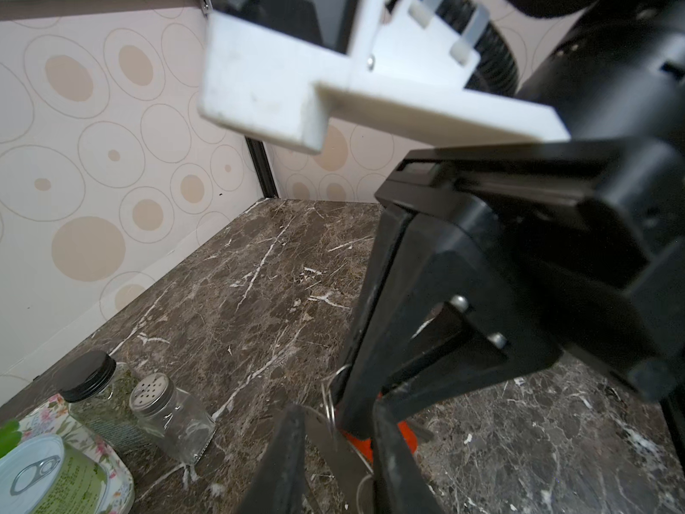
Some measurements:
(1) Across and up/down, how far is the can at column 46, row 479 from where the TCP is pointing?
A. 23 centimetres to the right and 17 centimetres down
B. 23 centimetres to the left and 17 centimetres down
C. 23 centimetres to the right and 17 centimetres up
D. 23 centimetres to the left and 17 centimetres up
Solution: B
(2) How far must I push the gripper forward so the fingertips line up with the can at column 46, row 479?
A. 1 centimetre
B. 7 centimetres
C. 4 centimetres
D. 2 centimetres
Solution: B
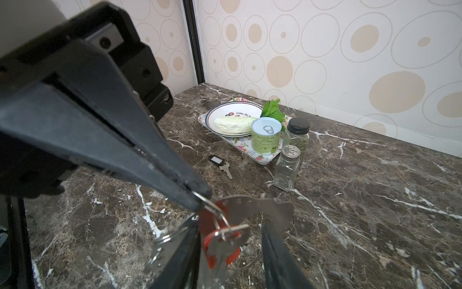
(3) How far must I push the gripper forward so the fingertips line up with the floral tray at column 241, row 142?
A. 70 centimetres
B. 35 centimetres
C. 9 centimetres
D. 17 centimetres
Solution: B
